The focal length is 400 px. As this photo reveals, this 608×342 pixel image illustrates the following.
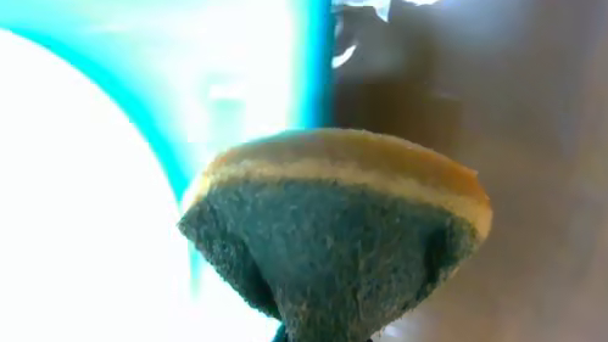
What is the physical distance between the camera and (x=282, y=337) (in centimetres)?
7.4

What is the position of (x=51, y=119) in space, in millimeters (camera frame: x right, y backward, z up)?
(-118, -191, 24)

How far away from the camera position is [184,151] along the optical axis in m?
0.181

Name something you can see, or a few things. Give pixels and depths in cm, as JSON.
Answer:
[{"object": "sponge", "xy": [336, 230], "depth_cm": 6.9}]

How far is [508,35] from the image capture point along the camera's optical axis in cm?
14.1

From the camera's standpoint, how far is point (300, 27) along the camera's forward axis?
0.510 feet

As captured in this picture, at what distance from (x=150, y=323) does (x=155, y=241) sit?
5.1cm

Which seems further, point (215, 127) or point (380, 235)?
point (215, 127)

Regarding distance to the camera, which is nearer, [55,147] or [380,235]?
[380,235]

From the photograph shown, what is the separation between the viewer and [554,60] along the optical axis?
140mm

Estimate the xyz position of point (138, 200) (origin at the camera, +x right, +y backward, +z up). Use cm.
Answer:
(-8.0, -19.4, -1.4)

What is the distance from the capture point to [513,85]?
145 millimetres

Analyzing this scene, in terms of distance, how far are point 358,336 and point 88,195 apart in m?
0.174

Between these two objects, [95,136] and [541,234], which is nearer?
[541,234]

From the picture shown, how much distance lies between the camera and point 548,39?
0.453 ft

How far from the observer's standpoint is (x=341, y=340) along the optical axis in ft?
0.231

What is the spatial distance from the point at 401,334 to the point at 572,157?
10.9 cm

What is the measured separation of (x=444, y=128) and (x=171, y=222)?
0.133 meters
